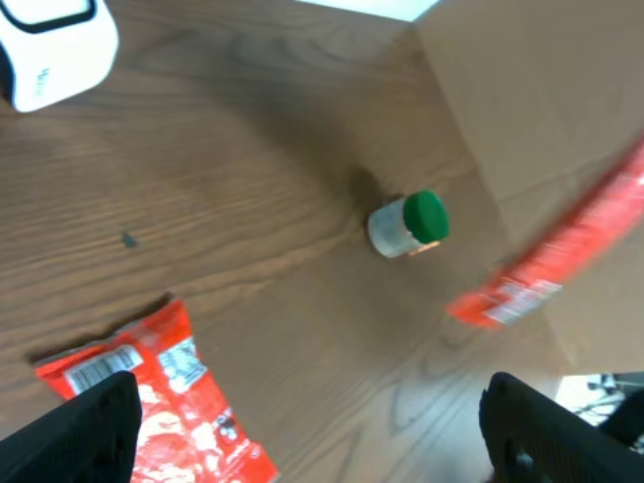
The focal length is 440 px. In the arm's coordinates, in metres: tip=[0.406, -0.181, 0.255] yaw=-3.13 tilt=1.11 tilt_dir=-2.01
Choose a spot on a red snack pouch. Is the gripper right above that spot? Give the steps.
Red snack pouch: at (164, 389)
Spot straight below the gripper: (25, 437)
Offset right in the image ≈ 0.070 m
Offset up in the image ≈ 0.033 m
Image right, in the arm's axes = (cos(yaw), sin(yaw)) = (cos(-3.13), sin(-3.13)) = (-1.000, -0.012)
Image up, in the arm's axes = (-sin(yaw), cos(yaw)) = (0.012, -1.000)
Move = offset right · image right + offset up · image up = 0.070 · (-1.000, -0.012) + 0.033 · (0.012, -1.000) = (-0.070, -0.034) m
Target = tip + move = (0.406, -0.181) + (-0.070, -0.034) = (0.336, -0.215) m
Distance to move = √((-0.070)² + (-0.034)²) = 0.078 m
Lined up (within 0.02 m)? 0.078 ≥ 0.02, so no
